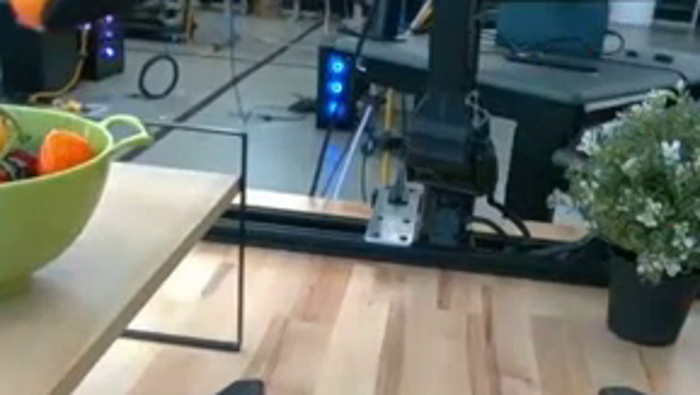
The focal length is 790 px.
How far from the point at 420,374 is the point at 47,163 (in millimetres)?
337

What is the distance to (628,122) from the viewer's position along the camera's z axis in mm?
651

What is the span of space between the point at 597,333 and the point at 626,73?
23.81 inches

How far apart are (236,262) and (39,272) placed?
373 millimetres

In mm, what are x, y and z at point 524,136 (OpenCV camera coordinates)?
(232, -78, 1050)

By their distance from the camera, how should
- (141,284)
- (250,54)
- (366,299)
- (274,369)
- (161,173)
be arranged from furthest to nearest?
(250,54) > (366,299) > (274,369) > (161,173) > (141,284)

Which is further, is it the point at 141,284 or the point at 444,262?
the point at 444,262

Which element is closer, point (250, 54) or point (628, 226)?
point (628, 226)

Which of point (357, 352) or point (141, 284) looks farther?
point (357, 352)

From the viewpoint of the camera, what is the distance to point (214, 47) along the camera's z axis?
4705 millimetres

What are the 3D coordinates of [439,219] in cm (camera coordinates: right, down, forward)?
(9.4, 2.4, 81.8)

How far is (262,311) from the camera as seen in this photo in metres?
0.683

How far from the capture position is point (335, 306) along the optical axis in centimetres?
70.0

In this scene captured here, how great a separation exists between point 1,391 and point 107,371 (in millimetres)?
294

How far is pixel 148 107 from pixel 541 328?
3240 mm

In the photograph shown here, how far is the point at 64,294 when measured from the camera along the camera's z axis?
14.97 inches

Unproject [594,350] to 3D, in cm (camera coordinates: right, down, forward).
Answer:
(21.2, 13.2, 66.4)

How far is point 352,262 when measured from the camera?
784mm

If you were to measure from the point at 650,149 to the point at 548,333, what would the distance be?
0.180 m

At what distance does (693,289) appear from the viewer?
66.5cm

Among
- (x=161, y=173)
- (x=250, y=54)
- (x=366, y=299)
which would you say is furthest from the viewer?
(x=250, y=54)

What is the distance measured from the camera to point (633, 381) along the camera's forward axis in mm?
621

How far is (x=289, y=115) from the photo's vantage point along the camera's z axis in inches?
146.04
